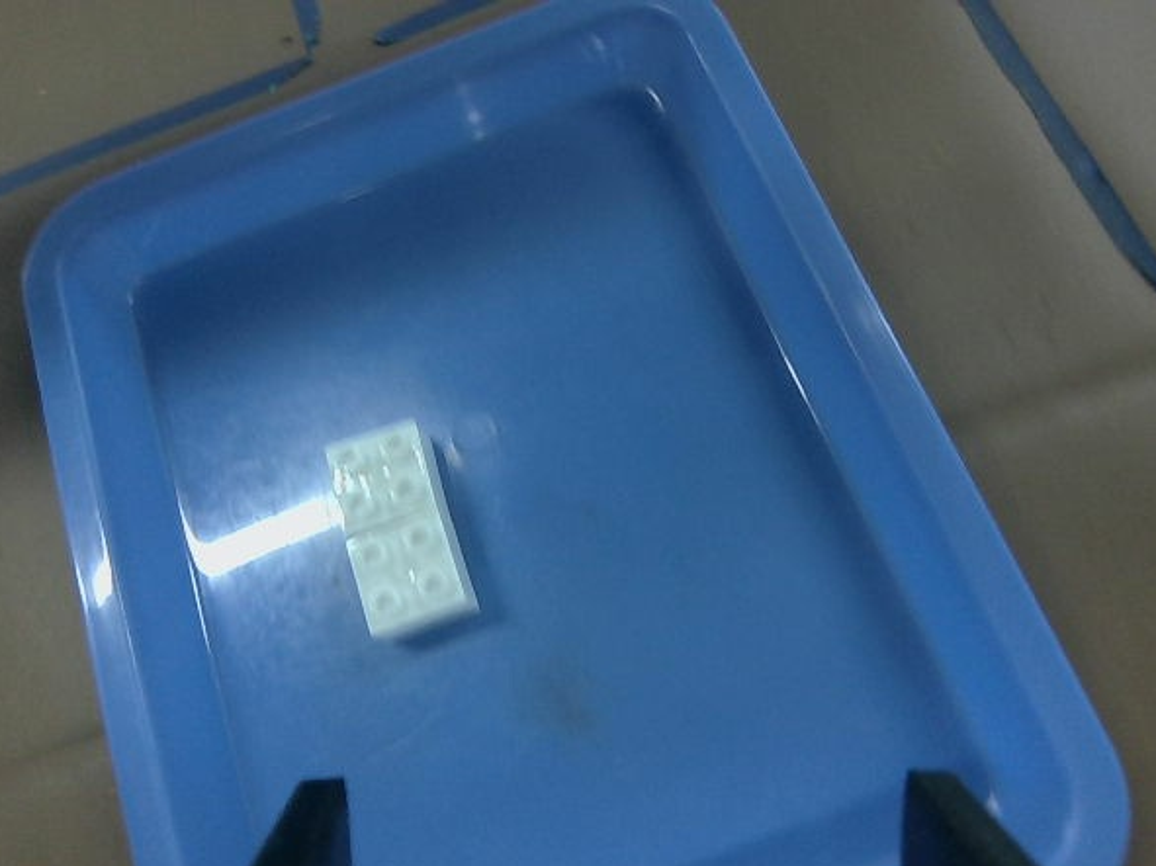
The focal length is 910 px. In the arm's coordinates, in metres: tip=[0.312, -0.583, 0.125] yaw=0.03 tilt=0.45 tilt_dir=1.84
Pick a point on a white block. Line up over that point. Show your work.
White block: pixel (403, 552)
Spot straight below the gripper: (645, 788)
Gap right in the image ≈ -0.072 m
Gap up in the image ≈ 0.073 m
Image right, in the arm's axes = (cos(yaw), sin(yaw)) = (cos(0.03), sin(0.03)) = (1.000, 0.030)
Image up, in the arm's axes = (-sin(yaw), cos(yaw)) = (-0.030, 1.000)
Move = gap right * image right + gap up * image up = -0.072 * (1.000, 0.030) + 0.073 * (-0.030, 1.000) = (-0.074, 0.071) m
Target = tip + move = (0.312, -0.583) + (-0.074, 0.071) = (0.238, -0.512) m
Length of the move = sqrt((-0.074)^2 + 0.071^2) = 0.103 m
Lined up before the move (within 0.02 m)? 0.103 >= 0.02, so no
